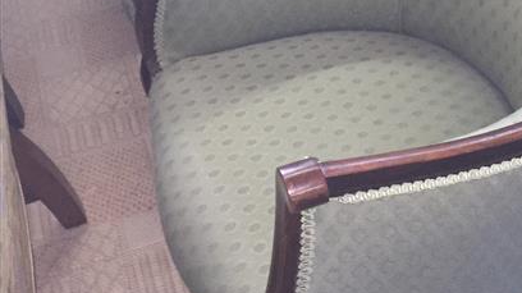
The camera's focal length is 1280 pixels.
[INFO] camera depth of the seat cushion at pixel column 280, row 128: 165.2 cm
